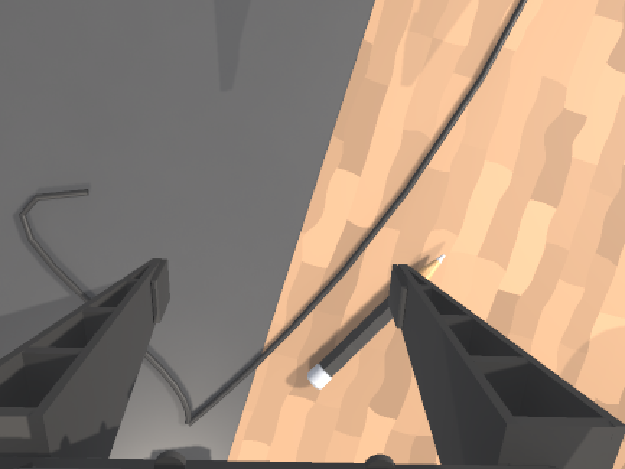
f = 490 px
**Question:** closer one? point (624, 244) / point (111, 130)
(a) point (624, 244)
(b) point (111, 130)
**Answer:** (b)

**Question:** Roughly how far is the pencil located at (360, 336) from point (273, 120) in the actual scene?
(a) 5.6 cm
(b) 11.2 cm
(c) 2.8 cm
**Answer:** (b)

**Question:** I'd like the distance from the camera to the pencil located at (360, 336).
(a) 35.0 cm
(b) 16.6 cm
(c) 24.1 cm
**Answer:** (c)

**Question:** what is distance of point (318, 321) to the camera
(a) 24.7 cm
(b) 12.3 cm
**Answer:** (a)

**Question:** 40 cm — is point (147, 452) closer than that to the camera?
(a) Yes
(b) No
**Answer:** (a)

